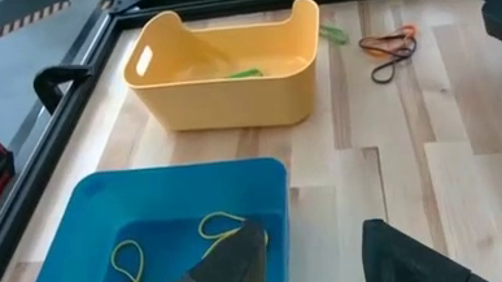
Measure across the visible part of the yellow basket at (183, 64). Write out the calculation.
Actual span ~ 21.3 cm
Edge pixels: (124, 70), (313, 60)
Span in the image = sqrt((313 - 124)**2 + (70 - 60)**2) = 189 px
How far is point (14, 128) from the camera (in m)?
1.906
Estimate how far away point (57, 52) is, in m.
2.279
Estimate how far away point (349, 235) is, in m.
0.363
